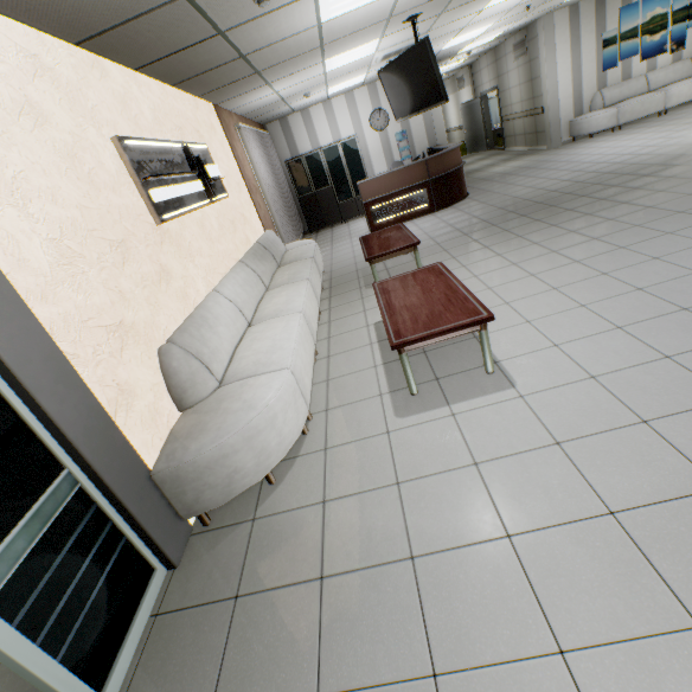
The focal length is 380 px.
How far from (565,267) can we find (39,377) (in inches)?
190

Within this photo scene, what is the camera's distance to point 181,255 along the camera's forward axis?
12.3ft

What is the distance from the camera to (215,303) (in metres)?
3.71

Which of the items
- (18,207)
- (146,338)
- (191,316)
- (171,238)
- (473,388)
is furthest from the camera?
(171,238)

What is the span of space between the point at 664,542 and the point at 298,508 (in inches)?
75.4

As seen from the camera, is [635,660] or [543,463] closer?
[635,660]

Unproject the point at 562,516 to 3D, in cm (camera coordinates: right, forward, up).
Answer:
(109, 194, -86)

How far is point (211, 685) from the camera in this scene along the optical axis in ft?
5.78

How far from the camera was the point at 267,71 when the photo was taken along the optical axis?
18.6ft

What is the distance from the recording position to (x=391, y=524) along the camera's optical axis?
2.20m

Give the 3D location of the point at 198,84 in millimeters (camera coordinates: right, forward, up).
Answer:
(-1995, 5066, 3521)

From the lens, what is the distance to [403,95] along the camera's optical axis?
6.25 meters

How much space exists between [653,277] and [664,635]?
321 cm

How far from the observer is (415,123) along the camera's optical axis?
11.1 metres

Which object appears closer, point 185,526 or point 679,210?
point 185,526

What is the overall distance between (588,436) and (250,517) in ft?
7.25

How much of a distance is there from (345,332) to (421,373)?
60.0 inches

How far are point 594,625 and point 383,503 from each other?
1120 millimetres

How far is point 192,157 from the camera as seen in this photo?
4428mm

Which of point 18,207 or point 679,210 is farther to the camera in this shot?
point 679,210

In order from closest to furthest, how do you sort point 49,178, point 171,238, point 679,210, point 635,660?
point 635,660 → point 49,178 → point 171,238 → point 679,210

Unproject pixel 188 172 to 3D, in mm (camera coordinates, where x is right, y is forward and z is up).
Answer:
(-1752, 4184, 1929)

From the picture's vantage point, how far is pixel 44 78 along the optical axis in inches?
100
